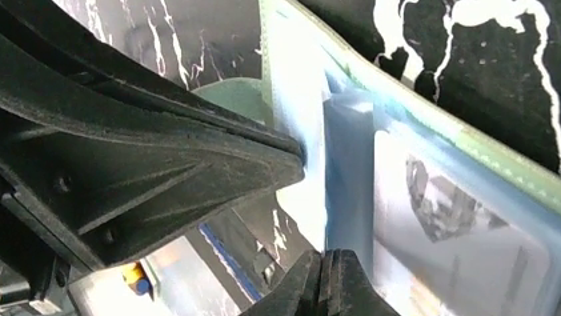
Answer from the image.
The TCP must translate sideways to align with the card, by 0.8 centimeters to the right.
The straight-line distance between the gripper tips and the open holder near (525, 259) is 5.7 centimeters.
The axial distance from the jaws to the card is 1.9 centimeters.
